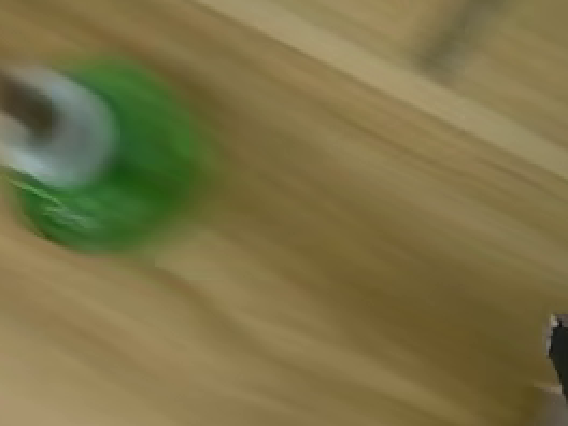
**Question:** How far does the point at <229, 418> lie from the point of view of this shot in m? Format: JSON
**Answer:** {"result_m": 0.216}

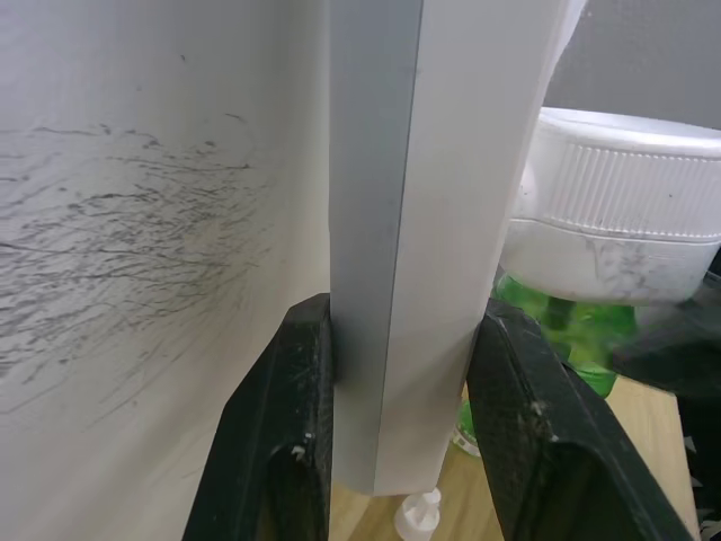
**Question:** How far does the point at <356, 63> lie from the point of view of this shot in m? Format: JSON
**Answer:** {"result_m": 0.061}

